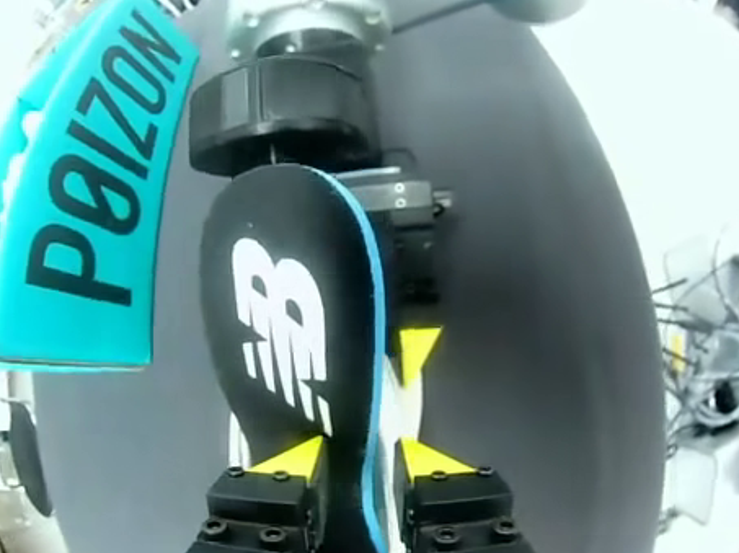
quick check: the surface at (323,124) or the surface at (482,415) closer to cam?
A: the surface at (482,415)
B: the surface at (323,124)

B

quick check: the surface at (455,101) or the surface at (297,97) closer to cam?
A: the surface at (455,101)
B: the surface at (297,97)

B

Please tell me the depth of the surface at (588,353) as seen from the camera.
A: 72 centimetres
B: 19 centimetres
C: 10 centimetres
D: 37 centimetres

B

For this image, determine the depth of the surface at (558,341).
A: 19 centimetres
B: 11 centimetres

A

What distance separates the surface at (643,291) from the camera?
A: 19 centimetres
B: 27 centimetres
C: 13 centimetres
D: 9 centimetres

A

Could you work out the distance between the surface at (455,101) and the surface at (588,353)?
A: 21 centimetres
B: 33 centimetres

A

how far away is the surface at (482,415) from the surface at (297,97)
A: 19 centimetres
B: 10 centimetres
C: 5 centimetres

A

